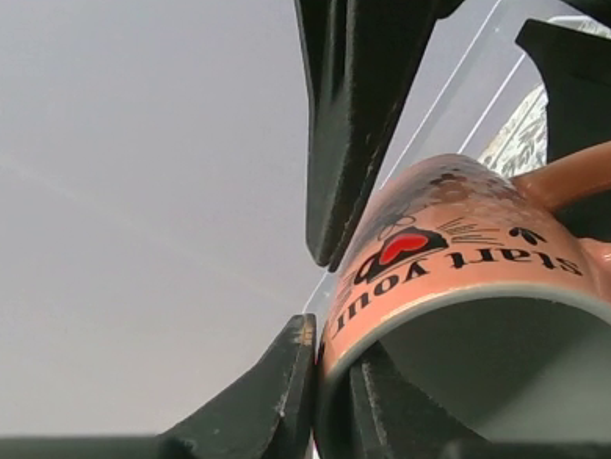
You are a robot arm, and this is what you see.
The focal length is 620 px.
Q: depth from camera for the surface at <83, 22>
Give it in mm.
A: 498mm
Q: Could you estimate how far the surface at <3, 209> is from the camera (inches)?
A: 22in
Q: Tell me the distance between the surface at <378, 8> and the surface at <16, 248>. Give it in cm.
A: 53cm
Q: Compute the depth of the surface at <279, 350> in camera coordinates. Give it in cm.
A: 12cm
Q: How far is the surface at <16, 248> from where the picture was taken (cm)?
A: 57cm
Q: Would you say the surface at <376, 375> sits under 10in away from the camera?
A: yes
